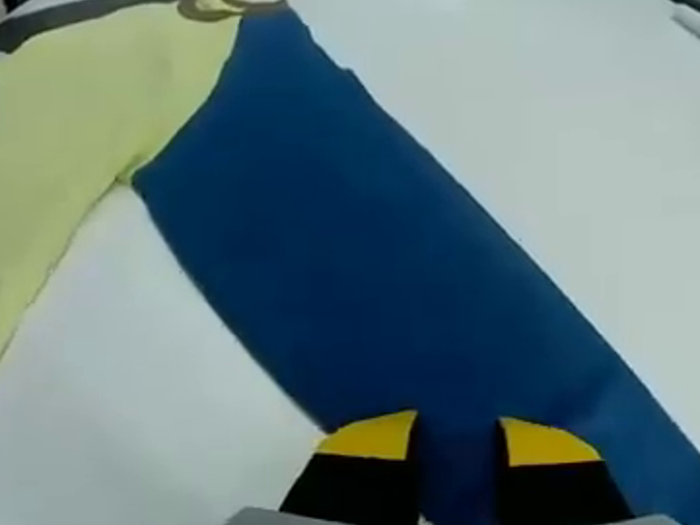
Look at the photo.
Looking at this photo, what's the depth of the point at (415, 156), in cm?

19.9

Say how much deeper the point at (553, 162) sits than the point at (415, 337). (in cm)

6.2

How far is the point at (436, 286) from me, looking through this camera, in cm?

15.7

Depth reading at the point at (306, 317), in cm?

15.4

Which is more close to camera, the point at (376, 269) or the point at (150, 47)?

point at (376, 269)

How much is the distance from the point at (150, 47) to the point at (376, 269), in cm?

27.1

The point at (553, 162) and the point at (415, 337): distance, in cm?

13.9

How far is the point at (415, 156) from the point at (306, 317), in cm?

9.9

